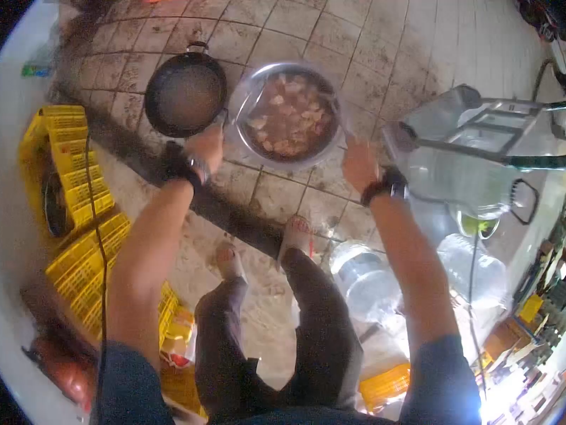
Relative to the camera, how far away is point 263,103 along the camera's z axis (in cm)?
73.3

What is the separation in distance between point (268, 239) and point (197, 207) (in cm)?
34.7

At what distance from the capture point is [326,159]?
2.860 ft

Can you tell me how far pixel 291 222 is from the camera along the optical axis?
92.9cm

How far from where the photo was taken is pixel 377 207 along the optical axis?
376 millimetres

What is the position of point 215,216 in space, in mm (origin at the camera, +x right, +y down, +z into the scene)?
(-295, 17, 911)

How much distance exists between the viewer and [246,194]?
0.905 m

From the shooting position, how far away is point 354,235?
106.8 cm

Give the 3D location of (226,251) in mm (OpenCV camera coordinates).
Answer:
(-250, 173, 925)

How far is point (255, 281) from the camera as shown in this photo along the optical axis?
1015 millimetres

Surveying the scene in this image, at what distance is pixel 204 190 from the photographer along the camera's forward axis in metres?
0.868

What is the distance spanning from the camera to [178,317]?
0.949 m

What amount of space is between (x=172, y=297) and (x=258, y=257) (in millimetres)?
514

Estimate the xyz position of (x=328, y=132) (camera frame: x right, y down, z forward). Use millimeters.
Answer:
(180, -318, 809)
